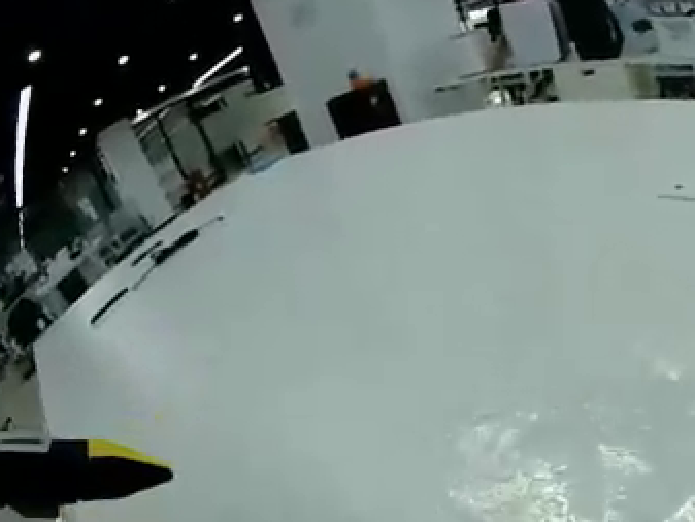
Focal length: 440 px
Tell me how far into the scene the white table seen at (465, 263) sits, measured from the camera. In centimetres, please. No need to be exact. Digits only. 40
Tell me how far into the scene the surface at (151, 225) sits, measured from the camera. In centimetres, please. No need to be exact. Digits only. 538
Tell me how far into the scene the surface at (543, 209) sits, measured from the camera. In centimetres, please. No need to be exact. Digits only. 44
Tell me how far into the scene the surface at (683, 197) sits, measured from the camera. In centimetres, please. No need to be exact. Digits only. 36
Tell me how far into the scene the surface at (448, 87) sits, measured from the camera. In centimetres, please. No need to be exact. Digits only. 258
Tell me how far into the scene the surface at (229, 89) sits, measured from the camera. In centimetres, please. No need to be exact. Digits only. 564
